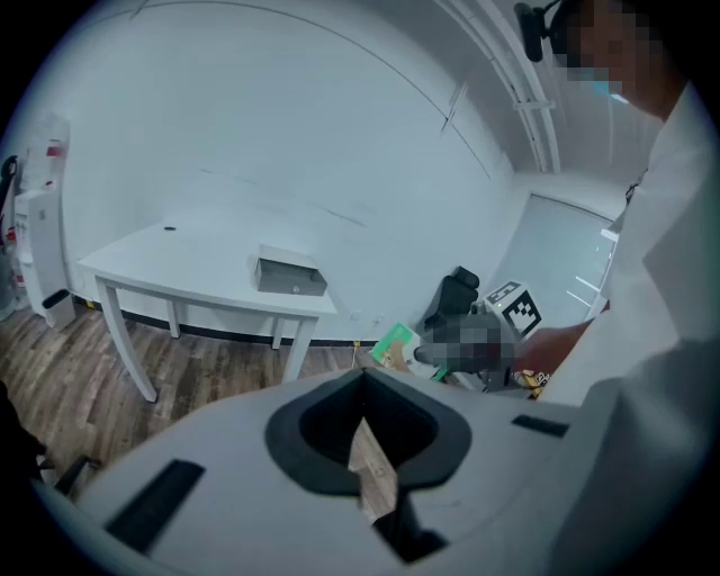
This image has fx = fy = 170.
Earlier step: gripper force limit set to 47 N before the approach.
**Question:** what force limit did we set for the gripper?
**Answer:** The gripper force limit was set to 47 N.

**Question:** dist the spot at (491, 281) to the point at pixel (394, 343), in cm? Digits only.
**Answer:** 204.3

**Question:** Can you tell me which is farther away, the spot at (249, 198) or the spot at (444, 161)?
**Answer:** spot at (444, 161)

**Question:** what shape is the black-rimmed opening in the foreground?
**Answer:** It's roughly a teardrop, with a pointed top and rounded sides.

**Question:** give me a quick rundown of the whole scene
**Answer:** It's a fisheye view of a white-walled room with a wood-look floor and a white table that has a grey box on it. A person in a white top is on the right, with an arm reaching toward a cluster of items that includes a green package and a black-and-white marker. A pale surface with a black-rimmed opening fills the foreground.

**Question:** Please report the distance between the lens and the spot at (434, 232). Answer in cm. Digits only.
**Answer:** 134.1

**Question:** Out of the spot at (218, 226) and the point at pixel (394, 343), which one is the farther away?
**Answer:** spot at (218, 226)

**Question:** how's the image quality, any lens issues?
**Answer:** Strong fisheye distortion, dark corners, slightly soft.

